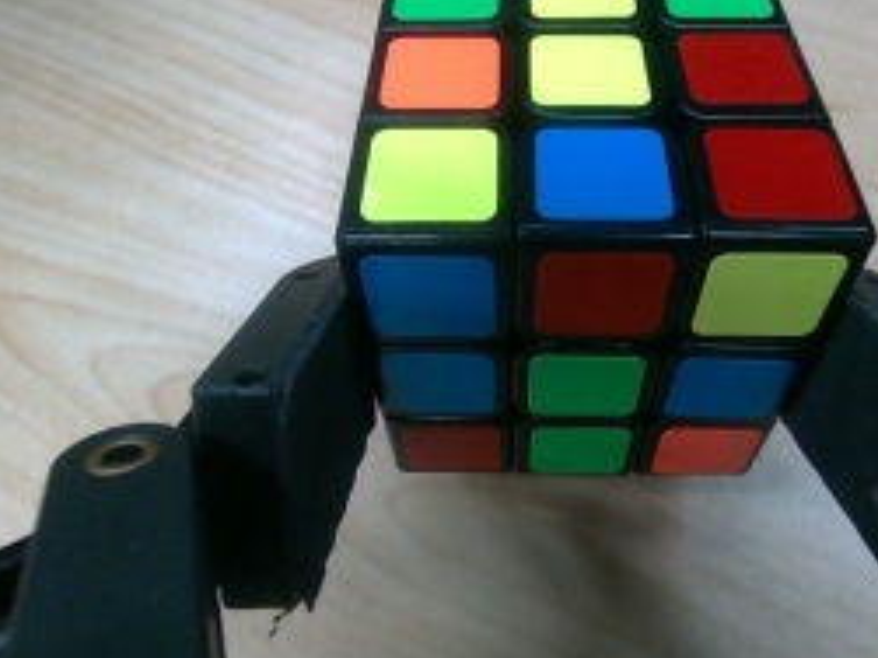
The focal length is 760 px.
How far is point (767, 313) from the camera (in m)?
0.08
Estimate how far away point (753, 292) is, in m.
0.07
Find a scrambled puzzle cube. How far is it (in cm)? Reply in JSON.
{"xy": [606, 236], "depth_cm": 7.0}
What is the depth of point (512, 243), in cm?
7.1
